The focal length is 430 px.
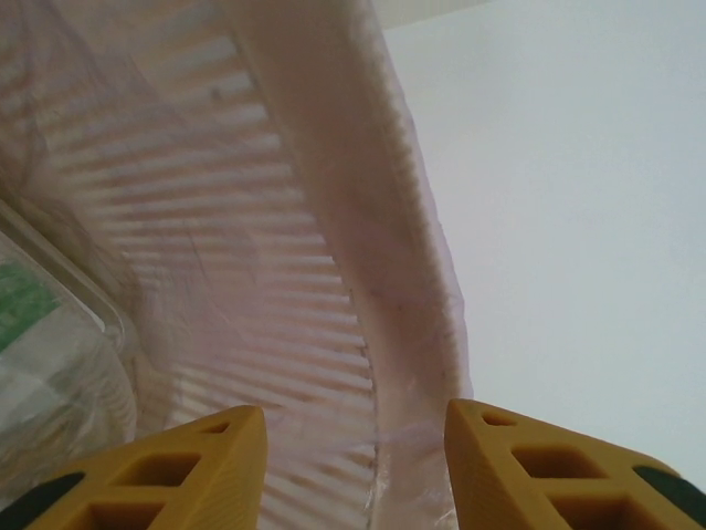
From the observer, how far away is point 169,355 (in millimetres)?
124

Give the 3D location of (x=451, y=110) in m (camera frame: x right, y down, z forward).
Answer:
(0.081, -0.128, 0.354)

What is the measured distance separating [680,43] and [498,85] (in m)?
0.109

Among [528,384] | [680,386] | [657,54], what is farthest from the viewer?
[528,384]

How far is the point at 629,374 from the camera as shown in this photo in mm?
438

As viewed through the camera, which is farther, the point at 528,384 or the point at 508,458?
the point at 528,384

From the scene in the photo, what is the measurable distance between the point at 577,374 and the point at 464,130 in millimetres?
302

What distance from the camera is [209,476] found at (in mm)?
63

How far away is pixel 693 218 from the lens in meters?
0.314

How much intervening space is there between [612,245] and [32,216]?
1.276 ft

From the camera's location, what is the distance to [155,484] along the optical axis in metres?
0.073

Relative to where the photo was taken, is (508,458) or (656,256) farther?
(656,256)

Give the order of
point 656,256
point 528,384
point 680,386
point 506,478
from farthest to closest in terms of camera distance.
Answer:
point 528,384, point 680,386, point 656,256, point 506,478

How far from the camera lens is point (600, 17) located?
0.268 m

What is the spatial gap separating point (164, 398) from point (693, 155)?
0.347 m

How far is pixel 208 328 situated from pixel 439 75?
29.8cm

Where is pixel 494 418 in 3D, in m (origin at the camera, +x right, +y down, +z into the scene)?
(0.027, 0.029, 0.081)

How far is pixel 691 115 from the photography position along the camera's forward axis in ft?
0.906

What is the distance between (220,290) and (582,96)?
295 millimetres

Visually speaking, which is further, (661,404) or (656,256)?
(661,404)

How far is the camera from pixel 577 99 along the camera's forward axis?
0.303 m

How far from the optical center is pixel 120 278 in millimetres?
128

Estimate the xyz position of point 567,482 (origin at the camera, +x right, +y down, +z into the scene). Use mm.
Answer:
(30, 30, 60)
